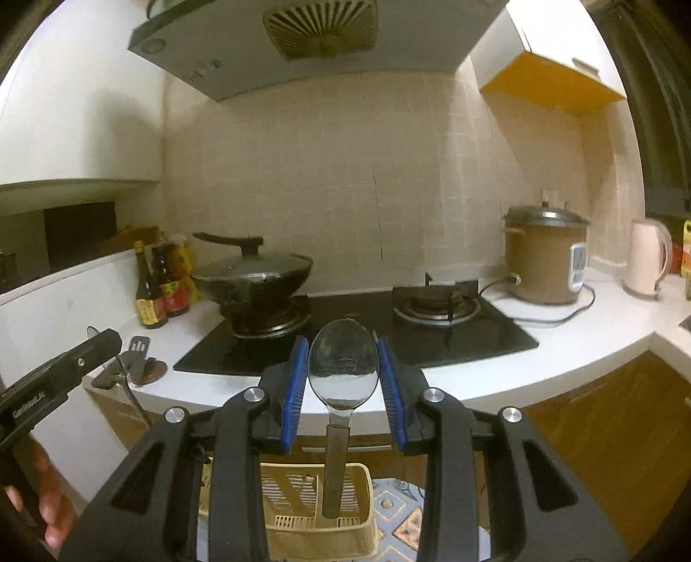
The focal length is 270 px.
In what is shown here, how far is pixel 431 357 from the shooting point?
0.428m

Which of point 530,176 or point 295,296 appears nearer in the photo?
point 295,296

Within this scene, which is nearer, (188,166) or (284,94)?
(284,94)

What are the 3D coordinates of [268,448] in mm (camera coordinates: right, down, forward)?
(-22, 48, 64)

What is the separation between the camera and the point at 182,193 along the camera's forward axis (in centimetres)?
84.5

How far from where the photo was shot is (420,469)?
1.233 feet

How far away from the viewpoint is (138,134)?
2.092ft

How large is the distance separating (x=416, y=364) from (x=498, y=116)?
2.976ft

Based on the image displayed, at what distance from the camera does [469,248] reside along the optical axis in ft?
2.782

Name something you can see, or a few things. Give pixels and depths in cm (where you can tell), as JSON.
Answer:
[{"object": "rice cooker", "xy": [546, 260], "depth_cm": 51.4}, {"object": "kettle", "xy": [647, 260]}, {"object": "basket", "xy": [363, 518]}]

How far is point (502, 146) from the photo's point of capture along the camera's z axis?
2.425 ft

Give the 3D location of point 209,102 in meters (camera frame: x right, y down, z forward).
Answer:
(-0.514, -0.682, 0.750)

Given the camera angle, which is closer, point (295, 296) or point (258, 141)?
point (295, 296)

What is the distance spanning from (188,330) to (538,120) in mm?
1424

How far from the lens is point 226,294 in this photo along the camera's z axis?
514mm

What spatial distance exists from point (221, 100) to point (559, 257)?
1.189 m

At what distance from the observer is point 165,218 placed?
2.849ft

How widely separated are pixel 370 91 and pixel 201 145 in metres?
0.640
